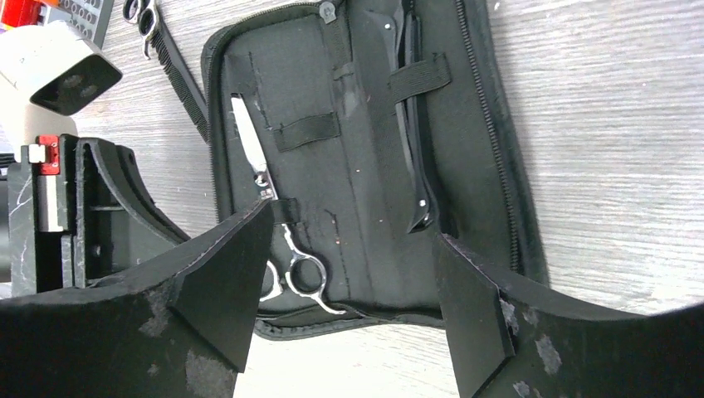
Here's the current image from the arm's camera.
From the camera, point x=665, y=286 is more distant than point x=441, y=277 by 0.027 m.
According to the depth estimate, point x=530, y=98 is 0.185 m from the camera.
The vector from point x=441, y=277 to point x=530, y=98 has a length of 0.113 m.
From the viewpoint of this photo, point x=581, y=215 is 0.176 m away.
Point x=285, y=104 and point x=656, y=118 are 0.207 m apart.
